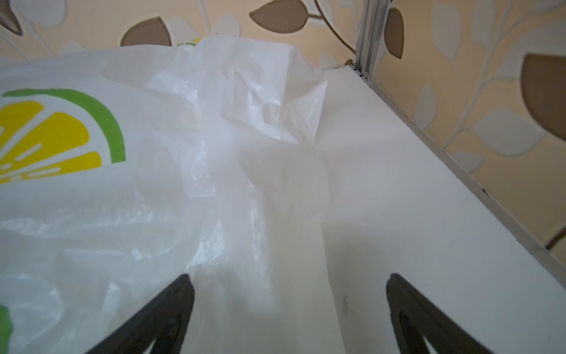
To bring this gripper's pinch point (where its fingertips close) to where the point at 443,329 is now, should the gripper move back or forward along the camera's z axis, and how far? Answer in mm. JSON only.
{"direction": "back", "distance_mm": 31}

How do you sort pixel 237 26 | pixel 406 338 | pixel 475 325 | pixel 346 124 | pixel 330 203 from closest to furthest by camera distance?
1. pixel 406 338
2. pixel 475 325
3. pixel 330 203
4. pixel 346 124
5. pixel 237 26

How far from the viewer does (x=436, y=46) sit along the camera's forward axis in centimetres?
29.7

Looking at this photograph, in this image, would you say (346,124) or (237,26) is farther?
(237,26)

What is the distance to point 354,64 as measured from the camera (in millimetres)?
457

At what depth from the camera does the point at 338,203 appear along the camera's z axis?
220 mm

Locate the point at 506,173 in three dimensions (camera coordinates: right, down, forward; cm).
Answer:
(26.4, 0.1, 24.1)

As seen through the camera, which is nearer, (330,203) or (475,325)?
(475,325)

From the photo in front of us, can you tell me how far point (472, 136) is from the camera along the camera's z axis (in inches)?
10.67

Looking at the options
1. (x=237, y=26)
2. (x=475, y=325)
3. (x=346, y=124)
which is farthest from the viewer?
(x=237, y=26)

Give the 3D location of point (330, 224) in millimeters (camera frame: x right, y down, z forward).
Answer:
(43, 51, 206)

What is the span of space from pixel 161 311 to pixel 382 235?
0.18 metres

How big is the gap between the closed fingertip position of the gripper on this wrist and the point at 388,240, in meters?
0.14

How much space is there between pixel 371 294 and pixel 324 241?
0.06 meters

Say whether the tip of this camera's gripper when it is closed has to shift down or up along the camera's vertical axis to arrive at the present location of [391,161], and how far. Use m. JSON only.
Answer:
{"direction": "up", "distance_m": 0.063}

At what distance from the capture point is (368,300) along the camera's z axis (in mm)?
162

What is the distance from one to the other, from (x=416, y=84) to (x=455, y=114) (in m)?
0.09

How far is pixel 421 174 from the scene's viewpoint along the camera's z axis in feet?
0.77

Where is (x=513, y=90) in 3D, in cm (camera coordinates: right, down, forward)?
(24.8, -8.5, 21.9)

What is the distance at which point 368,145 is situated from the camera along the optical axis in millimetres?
272

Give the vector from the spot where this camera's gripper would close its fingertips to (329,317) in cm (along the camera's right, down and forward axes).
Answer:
(3.3, 5.8, 6.3)

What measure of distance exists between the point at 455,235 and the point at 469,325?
2.70 inches

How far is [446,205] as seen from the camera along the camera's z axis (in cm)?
20.8

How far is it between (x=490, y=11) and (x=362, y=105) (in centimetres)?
16.5

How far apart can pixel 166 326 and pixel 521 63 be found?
0.36 meters

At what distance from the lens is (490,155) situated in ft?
0.83

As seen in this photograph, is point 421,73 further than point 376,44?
No
